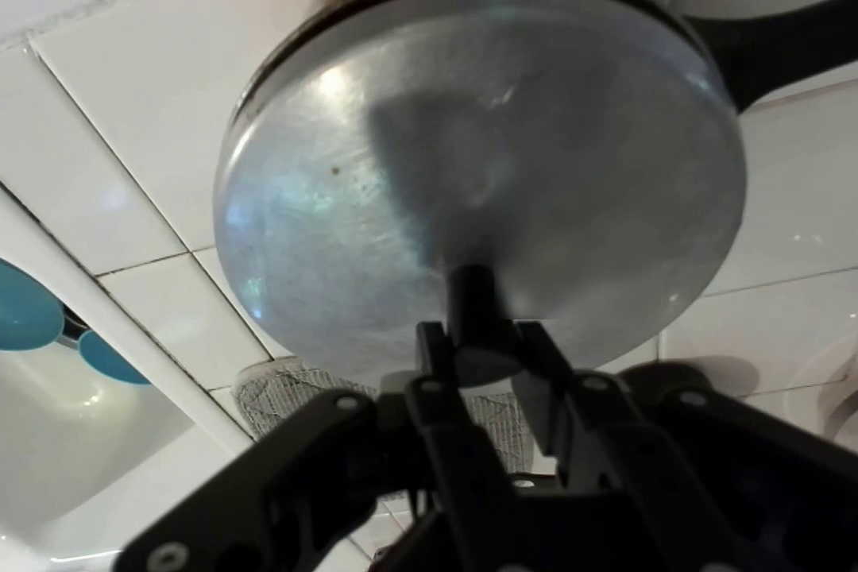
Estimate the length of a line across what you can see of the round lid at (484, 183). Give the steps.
True span: about 13.9 cm
Endpoints: (214, 206), (743, 161)
Span in pixels = sqrt((743 - 214)^2 + (206 - 161)^2) = 531 px
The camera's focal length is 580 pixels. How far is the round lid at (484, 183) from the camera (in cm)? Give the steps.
Depth = focal length * true span / span in pixels = 580 * 13.9 / 531 = 15.2 cm
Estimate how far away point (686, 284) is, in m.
0.179
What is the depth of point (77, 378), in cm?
70.0
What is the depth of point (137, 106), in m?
0.228
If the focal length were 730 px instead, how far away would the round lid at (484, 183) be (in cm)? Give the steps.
Depth = focal length * true span / span in pixels = 730 * 13.9 / 531 = 19.1 cm
